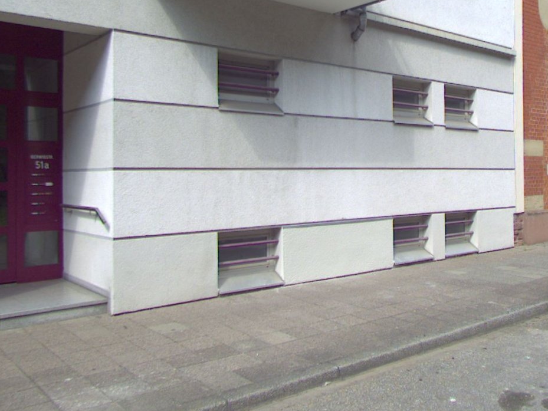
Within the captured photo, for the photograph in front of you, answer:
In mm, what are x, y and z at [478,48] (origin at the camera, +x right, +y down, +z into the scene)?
(3570, -2631, 9798)

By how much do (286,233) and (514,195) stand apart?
5.34m

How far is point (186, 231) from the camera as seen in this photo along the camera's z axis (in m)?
6.61

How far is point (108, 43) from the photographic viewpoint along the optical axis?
6.15 m

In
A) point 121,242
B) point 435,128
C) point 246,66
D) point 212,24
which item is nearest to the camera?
point 121,242

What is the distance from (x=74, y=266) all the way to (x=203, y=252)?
1.60m

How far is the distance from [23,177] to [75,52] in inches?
60.3

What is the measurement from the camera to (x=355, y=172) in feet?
26.6

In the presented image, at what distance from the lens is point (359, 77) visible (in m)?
8.09

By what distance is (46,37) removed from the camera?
7.15 metres

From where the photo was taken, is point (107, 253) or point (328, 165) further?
point (328, 165)

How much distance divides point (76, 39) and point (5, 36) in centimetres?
78

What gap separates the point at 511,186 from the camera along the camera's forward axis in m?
10.5

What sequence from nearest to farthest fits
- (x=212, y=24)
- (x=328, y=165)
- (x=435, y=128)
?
(x=212, y=24) < (x=328, y=165) < (x=435, y=128)

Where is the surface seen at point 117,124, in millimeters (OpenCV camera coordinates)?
(-1582, -808, 6113)

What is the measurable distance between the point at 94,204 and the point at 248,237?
1.83 meters

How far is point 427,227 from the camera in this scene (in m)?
9.28

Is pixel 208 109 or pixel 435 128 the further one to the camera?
pixel 435 128

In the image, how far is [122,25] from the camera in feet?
19.9

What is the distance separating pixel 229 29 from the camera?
22.4ft

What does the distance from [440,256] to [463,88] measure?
2.87 metres

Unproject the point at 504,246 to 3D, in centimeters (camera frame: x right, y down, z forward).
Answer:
(416, 71, 1034)

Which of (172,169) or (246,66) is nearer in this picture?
(172,169)
